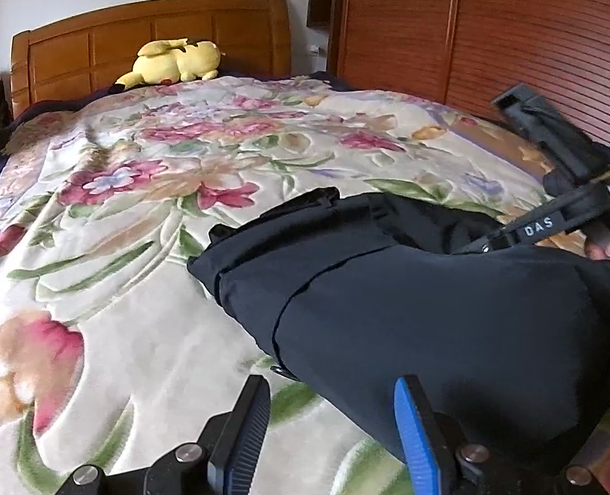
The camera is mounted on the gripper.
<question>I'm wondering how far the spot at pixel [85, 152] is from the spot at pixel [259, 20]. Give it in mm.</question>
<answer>~1383 mm</answer>
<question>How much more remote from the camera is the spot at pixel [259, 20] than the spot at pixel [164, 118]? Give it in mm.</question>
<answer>~639 mm</answer>
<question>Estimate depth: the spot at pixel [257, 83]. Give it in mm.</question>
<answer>~1459 mm</answer>
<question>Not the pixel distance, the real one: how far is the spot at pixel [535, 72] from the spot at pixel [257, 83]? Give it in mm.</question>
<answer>~1101 mm</answer>
